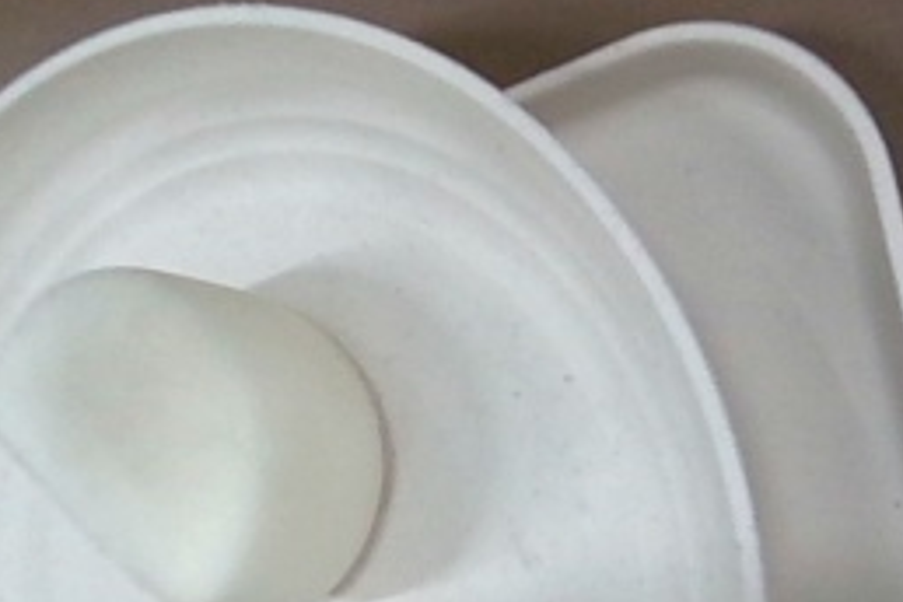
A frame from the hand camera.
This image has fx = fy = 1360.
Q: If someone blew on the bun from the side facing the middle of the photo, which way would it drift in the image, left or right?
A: Left
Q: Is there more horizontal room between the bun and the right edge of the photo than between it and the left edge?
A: Yes
